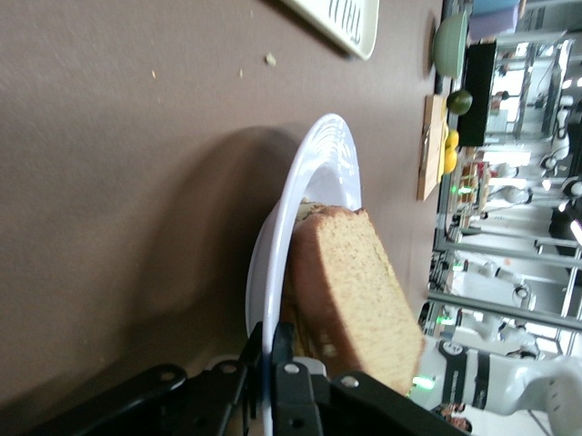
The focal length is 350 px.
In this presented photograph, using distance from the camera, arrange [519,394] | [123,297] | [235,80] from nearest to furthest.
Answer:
[123,297], [235,80], [519,394]

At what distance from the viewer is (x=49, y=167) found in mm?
107

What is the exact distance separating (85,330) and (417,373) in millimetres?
722

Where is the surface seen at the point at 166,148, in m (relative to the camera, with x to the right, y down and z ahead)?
(-0.053, -0.031, 0.148)

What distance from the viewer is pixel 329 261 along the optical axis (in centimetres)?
16.4

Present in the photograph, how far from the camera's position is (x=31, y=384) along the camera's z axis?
0.363 feet

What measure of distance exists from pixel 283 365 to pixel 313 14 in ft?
0.71

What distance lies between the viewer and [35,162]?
10.4cm

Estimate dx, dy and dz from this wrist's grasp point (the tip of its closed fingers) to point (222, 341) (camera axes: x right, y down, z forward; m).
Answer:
(-0.030, 0.005, 0.034)

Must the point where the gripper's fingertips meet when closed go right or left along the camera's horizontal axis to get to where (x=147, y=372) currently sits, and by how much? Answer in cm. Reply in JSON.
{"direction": "left", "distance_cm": 3.7}

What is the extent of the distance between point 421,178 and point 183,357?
0.76m

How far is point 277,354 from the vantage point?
0.13 meters

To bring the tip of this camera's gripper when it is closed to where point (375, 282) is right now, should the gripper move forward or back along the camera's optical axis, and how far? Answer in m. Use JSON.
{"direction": "forward", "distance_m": 0.026}

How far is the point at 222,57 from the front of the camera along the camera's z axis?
0.561 feet

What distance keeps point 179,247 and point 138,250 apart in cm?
2.2

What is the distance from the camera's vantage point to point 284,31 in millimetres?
218

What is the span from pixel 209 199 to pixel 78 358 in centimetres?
8.6

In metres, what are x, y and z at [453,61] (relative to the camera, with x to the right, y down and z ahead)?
(0.338, -0.341, 0.741)

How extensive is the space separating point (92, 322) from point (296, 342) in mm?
83

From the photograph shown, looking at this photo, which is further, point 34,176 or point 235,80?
point 235,80

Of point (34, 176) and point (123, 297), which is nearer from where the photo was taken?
point (34, 176)

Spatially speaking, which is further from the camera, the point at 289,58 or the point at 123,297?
the point at 289,58

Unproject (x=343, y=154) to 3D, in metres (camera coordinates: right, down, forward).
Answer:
(0.032, -0.044, 0.230)

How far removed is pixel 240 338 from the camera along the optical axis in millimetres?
214

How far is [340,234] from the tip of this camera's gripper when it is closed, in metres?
0.07

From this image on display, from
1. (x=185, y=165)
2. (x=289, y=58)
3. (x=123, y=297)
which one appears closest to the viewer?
(x=123, y=297)

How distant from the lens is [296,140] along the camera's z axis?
25.1 centimetres
